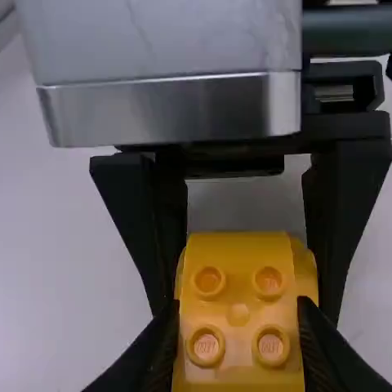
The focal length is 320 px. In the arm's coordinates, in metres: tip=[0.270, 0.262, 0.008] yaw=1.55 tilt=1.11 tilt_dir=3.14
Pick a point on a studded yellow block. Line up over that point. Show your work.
Studded yellow block: pixel (238, 319)
Going straight down, the gripper lands at: (241, 317)
Error right in the image ≈ -0.001 m
Error up in the image ≈ -0.003 m
Image right, in the arm's axes = (cos(yaw), sin(yaw)) = (cos(1.55), sin(1.55)) = (0.021, 1.000)
Image up, in the arm's axes = (-sin(yaw), cos(yaw)) = (-1.000, 0.021)
Move = error right · image right + error up · image up = -0.001 · (0.021, 1.000) + (-0.003) · (-1.000, 0.021) = (0.003, -0.001) m
Goal = tip + move = (0.270, 0.262) + (0.003, -0.001) = (0.273, 0.261) m
Length of the move = √(0.003² + (-0.001)²) = 0.003 m
Already lined up (within 0.02 m)? 0.003 < 0.02, so yes
